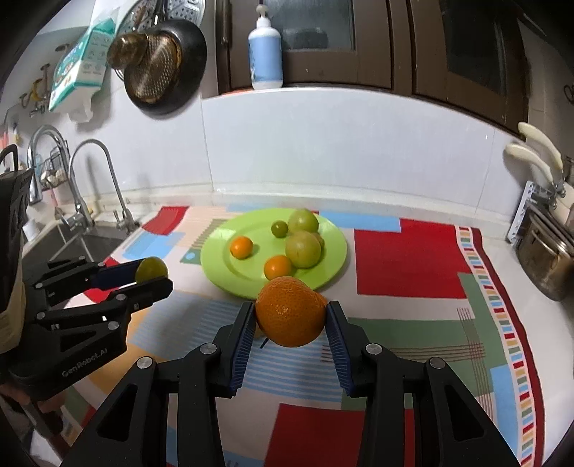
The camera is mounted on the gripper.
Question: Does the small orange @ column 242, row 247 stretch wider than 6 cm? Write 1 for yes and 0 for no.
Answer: 0

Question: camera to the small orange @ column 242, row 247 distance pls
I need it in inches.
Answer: 12.3 in

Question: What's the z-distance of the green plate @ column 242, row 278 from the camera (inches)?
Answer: 11.4 in

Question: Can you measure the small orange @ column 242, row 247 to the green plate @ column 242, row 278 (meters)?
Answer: 0.047 m

